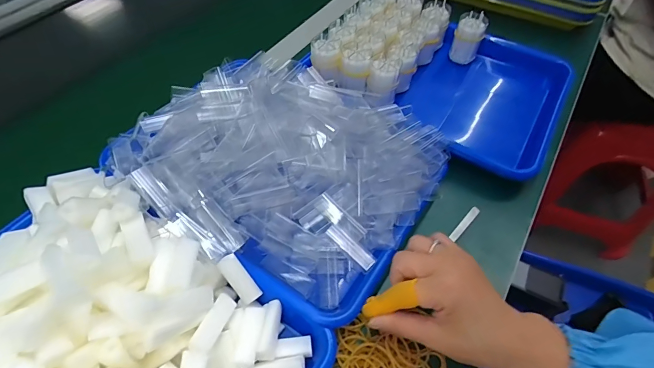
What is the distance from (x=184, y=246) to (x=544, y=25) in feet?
2.559

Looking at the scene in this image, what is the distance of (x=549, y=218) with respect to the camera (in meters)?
1.280

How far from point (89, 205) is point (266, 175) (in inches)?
6.23

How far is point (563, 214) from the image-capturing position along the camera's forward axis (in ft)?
4.040

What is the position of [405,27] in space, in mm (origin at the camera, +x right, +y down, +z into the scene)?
(111, -222, 522)

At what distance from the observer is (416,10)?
0.556 metres

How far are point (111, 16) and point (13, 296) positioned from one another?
248.3 centimetres

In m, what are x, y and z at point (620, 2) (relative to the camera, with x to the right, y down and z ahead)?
(0.802, -0.495, 1.007)

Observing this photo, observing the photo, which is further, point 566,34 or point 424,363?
point 566,34

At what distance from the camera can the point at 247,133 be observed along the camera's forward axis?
0.400 m

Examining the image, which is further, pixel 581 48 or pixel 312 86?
pixel 581 48

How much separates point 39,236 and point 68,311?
0.274 feet

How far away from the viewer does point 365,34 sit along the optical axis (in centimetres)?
49.7

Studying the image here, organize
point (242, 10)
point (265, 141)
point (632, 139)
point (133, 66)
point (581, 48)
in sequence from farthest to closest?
1. point (133, 66)
2. point (242, 10)
3. point (632, 139)
4. point (581, 48)
5. point (265, 141)

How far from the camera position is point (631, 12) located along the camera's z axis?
917 mm

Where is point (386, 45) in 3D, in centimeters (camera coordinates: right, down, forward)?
(7.9, -18.4, 48.9)

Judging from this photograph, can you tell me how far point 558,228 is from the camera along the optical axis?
1279 mm

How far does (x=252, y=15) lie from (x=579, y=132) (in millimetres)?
1746

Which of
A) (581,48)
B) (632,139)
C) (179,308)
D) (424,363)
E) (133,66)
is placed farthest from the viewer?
(133,66)

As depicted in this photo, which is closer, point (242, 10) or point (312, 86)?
point (312, 86)

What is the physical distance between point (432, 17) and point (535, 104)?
0.194m

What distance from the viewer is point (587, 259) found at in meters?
1.299

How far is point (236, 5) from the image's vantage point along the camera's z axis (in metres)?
2.108
